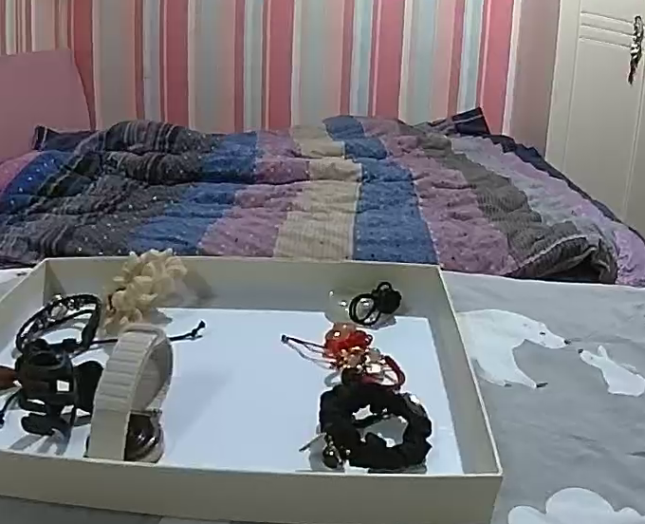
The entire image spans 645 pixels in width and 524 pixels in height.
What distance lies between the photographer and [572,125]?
2208mm

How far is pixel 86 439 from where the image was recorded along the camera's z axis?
0.298m

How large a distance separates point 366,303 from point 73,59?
294.7 centimetres

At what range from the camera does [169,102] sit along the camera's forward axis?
9.466ft

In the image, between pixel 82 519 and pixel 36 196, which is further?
pixel 36 196

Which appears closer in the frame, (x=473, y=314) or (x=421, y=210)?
(x=473, y=314)

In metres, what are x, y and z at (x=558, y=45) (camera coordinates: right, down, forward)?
(0.908, -0.908, 2.107)

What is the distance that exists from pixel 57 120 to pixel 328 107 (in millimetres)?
1326

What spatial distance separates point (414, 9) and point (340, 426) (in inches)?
108.14

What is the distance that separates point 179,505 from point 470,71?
282.9 cm

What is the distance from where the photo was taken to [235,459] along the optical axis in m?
0.287

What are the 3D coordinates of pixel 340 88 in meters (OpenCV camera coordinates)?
(0.078, -0.864, 2.818)

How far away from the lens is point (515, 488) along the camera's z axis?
0.267m

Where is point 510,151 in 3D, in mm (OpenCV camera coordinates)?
(763, -478, 2314)

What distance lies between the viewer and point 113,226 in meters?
1.312

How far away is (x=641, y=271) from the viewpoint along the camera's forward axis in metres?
1.114

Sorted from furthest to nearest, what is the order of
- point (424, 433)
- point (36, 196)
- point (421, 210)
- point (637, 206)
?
point (637, 206)
point (36, 196)
point (421, 210)
point (424, 433)

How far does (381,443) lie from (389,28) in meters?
2.730

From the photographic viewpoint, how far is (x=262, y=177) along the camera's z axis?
168.6cm

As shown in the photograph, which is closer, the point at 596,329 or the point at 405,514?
the point at 405,514

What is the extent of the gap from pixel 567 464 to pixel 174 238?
1055mm

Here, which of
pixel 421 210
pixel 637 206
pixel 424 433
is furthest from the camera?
pixel 637 206

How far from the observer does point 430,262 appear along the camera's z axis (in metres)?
1.115
